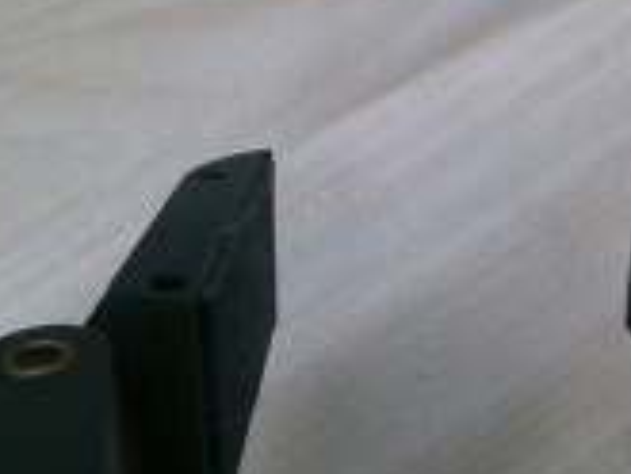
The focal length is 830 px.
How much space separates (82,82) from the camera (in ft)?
0.483

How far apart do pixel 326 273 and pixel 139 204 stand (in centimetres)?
3.2

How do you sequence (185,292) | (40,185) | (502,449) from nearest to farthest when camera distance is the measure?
(185,292)
(502,449)
(40,185)

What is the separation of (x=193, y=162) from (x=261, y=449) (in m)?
0.048

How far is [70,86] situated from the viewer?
0.147 metres

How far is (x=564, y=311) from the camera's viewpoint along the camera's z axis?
124 mm

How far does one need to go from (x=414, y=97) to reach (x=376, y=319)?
0.041 meters

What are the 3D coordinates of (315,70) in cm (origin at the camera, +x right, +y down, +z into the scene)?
(0.0, -2.9, 14.6)

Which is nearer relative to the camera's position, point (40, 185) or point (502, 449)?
point (502, 449)

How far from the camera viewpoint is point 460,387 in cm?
12.0

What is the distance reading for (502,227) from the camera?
131 millimetres

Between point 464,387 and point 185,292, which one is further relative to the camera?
point 464,387

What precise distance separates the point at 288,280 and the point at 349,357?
15 mm

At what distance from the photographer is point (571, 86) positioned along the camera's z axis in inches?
5.57

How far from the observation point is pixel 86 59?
14.9 centimetres

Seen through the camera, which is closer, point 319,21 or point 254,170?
point 254,170

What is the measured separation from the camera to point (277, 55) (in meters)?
0.148

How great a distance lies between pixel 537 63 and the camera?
0.473 feet

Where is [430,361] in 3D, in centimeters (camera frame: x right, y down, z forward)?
(1.7, 1.8, 12.2)

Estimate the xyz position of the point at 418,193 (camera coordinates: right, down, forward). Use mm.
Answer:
(17, -7, 134)

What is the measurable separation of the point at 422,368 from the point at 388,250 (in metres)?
0.020

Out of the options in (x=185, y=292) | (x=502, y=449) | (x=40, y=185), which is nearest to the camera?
(x=185, y=292)

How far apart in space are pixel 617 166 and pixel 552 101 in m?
0.016
